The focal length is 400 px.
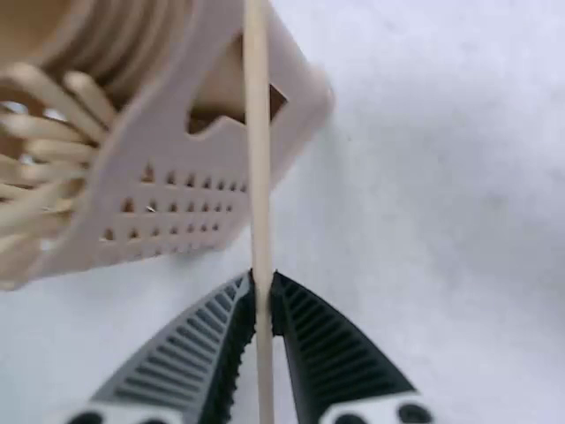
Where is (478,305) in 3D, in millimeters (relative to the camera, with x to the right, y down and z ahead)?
(118, 56, 233)

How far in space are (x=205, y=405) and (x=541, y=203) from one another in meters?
0.22

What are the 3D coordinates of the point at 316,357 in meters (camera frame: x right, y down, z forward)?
(0.010, 0.036, 0.098)

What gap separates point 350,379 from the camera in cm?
9.0

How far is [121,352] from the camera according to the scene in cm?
30.7

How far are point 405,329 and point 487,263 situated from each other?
0.06 m

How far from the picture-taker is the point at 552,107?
215mm

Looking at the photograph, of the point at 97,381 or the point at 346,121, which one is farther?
the point at 97,381

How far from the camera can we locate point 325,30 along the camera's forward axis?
0.794 feet

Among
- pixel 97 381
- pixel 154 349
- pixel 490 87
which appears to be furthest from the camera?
pixel 97 381

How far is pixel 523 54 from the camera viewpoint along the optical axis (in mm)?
217

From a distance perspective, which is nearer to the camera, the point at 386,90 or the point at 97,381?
the point at 386,90

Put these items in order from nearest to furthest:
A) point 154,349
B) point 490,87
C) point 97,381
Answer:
point 154,349, point 490,87, point 97,381

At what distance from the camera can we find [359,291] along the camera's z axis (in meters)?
0.25

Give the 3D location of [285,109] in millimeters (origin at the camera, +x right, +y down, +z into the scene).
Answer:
(6, -50, 207)

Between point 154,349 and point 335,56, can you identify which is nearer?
point 154,349

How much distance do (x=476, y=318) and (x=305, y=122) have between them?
15.1 cm

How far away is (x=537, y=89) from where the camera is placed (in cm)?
21.6

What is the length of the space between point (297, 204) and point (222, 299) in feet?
0.48

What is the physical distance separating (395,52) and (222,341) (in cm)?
19.8

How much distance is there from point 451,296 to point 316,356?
0.552ft

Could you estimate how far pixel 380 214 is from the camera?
245mm

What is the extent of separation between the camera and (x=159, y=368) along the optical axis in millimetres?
91
